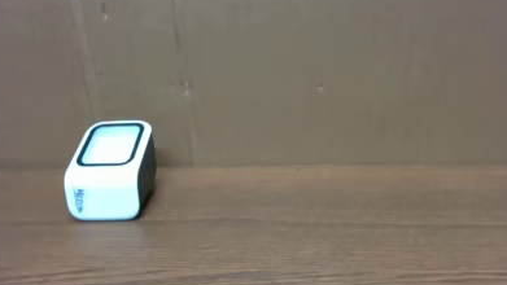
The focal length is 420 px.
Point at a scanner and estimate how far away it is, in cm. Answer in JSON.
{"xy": [112, 171], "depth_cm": 49.8}
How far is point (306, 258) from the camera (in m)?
0.430
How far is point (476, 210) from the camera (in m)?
0.502
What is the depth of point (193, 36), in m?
0.583
